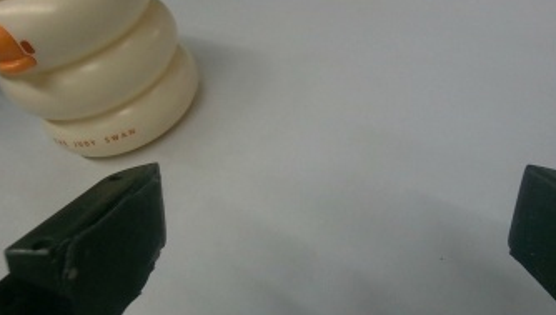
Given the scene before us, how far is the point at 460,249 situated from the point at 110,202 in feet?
0.433

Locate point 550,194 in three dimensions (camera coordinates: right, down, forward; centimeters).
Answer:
(5.7, 0.8, 7.2)

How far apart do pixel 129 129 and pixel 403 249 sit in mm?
160

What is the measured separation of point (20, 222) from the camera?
0.707 ft

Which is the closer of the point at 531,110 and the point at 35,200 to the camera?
the point at 531,110

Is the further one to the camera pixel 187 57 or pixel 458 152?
pixel 187 57

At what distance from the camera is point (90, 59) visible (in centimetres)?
18.3

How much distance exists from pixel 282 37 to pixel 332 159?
0.424 feet

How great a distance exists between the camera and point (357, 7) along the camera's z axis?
279mm

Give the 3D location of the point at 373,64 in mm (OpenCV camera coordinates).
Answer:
(62, -60, 231)

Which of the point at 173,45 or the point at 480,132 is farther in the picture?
the point at 173,45

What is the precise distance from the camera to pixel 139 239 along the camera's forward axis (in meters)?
0.078

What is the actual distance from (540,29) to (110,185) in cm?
25.5

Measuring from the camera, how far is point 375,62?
0.760ft

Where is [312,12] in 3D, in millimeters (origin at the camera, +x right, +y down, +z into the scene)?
(28, -116, 289)

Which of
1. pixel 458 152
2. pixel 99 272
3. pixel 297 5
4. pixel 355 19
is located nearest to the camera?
pixel 99 272

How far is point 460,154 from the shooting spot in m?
0.172

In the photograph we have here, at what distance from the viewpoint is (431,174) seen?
16.9 centimetres

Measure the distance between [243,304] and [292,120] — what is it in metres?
0.107

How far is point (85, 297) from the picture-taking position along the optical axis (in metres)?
0.062

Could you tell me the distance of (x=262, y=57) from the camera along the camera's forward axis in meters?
0.266

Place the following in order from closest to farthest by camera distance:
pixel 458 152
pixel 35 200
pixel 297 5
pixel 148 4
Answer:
pixel 458 152, pixel 148 4, pixel 35 200, pixel 297 5

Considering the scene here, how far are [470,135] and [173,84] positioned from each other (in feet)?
0.551
